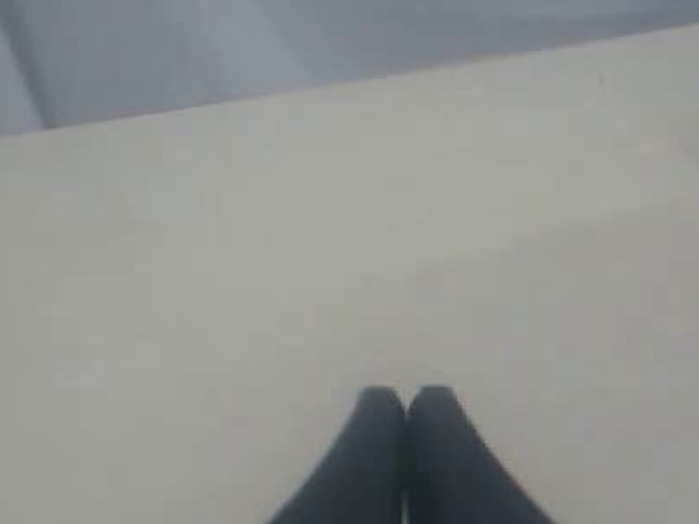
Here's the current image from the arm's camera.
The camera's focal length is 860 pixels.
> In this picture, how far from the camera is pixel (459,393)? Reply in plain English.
The depth is 374 millimeters.
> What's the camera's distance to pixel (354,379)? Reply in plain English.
About 391 millimeters from the camera.
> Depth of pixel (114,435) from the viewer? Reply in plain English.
It's about 387 millimeters away.
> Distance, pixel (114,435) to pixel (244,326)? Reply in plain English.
roughly 81 millimeters
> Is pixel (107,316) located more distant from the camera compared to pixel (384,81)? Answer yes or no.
no
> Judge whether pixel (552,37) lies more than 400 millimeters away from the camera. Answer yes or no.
yes
